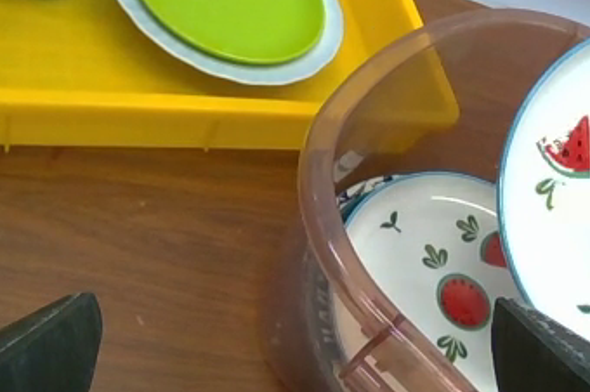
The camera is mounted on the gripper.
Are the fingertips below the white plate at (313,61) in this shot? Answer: Yes.
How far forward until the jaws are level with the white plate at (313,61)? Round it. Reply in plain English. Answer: The gripper's remaining advance to be level with the white plate at (313,61) is 34 cm.
